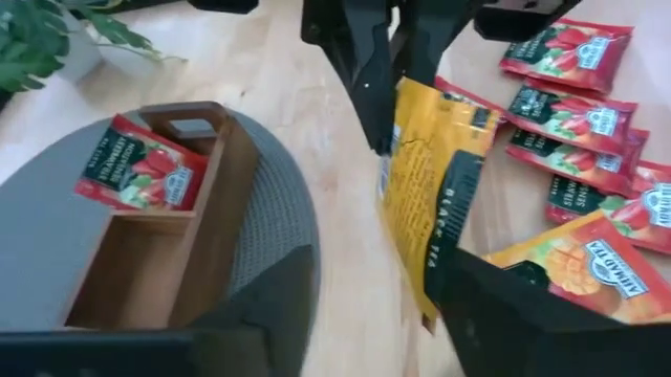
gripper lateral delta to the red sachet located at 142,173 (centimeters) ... 15.5 to the left
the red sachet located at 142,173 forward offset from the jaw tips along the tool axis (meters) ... 0.141
